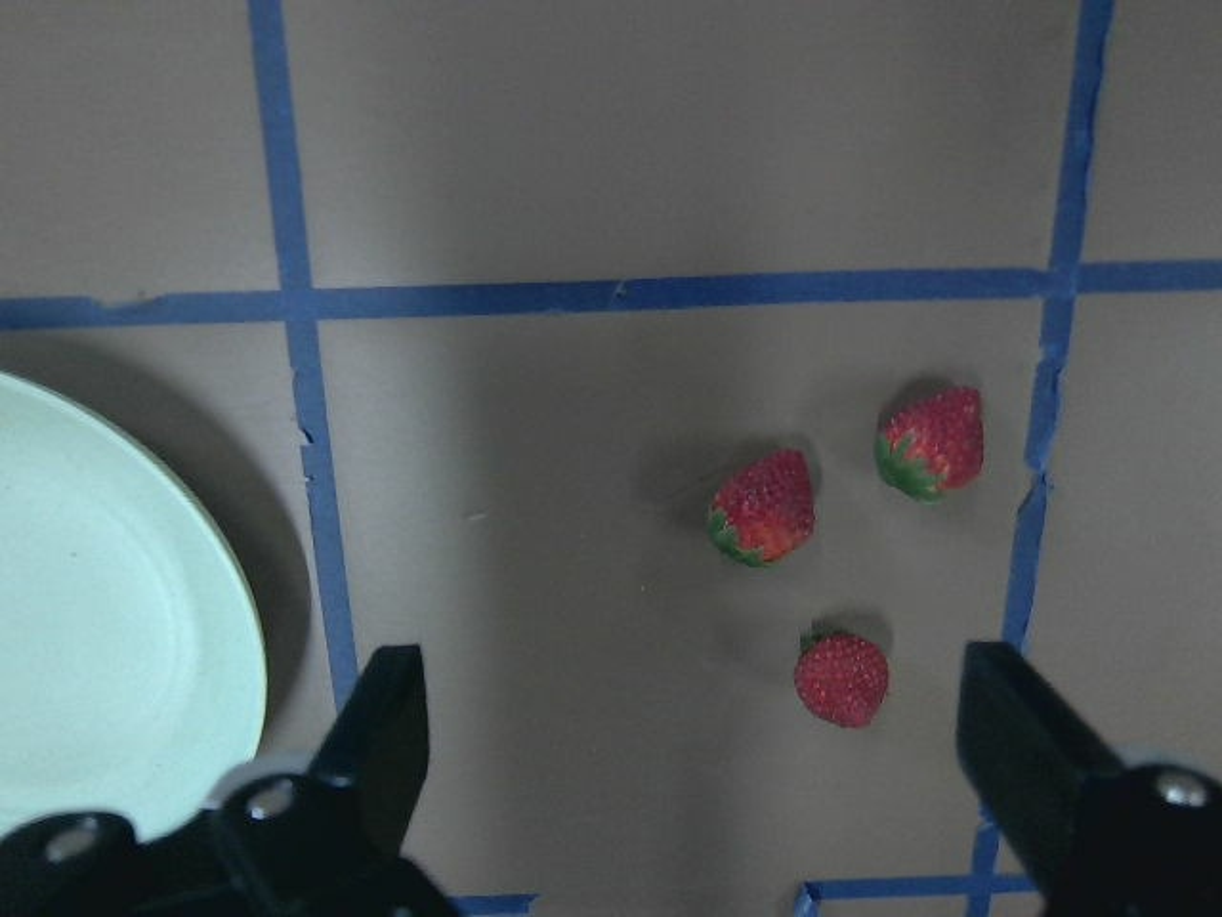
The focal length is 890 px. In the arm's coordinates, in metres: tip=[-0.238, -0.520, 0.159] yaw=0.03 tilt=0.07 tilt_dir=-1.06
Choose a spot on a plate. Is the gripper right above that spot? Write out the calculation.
Plate: at (134, 667)
Spot straight below the gripper: (656, 463)
Error right in the image: about -0.179 m
Error up in the image: about -0.066 m
Image right, in the arm's axes = (cos(yaw), sin(yaw)) = (cos(0.03), sin(0.03)) = (1.000, 0.030)
Image up, in the arm's axes = (-sin(yaw), cos(yaw)) = (-0.030, 1.000)
Move = error right * image right + error up * image up = -0.179 * (1.000, 0.030) + (-0.066) * (-0.030, 1.000) = (-0.177, -0.071) m
New position = tip + move = (-0.238, -0.520) + (-0.177, -0.071) = (-0.415, -0.591) m
Distance to move = sqrt((-0.177)^2 + (-0.071)^2) = 0.191 m
Lined up (within 0.02 m)? 0.191 >= 0.02, so no
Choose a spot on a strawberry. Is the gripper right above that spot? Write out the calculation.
Strawberry: at (760, 514)
Spot straight below the gripper: (656, 463)
Error right in the image: about 0.030 m
Error up in the image: about -0.010 m
Image right, in the arm's axes = (cos(yaw), sin(yaw)) = (cos(0.03), sin(0.03)) = (1.000, 0.030)
Image up, in the arm's axes = (-sin(yaw), cos(yaw)) = (-0.030, 1.000)
Move = error right * image right + error up * image up = 0.030 * (1.000, 0.030) + (-0.010) * (-0.030, 1.000) = (0.030, -0.009) m
New position = tip + move = (-0.238, -0.520) + (0.030, -0.009) = (-0.208, -0.529) m
Distance to move = sqrt(0.030^2 + (-0.009)^2) = 0.031 m
Lined up (within 0.02 m)? 0.031 >= 0.02, so no
